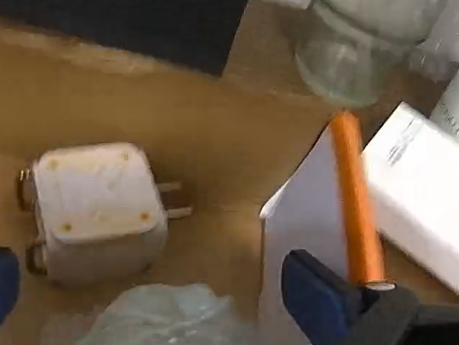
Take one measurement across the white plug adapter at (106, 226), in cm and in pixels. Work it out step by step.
Actual size: about 5.0 cm
Edge pixels: (98, 145), (112, 277)
Size in pixels = sqrt((112 - 98)^2 + (277 - 145)^2) = 133 px
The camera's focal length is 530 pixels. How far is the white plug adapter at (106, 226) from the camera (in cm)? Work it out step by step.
Depth = focal length * actual size / size in pixels = 530 * 5.0 / 133 = 19.9 cm
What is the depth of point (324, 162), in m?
0.181
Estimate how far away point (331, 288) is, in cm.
10.1
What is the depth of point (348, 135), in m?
0.174
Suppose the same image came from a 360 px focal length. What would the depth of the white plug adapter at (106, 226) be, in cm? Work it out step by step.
Depth = focal length * actual size / size in pixels = 360 * 5.0 / 133 = 13.5 cm
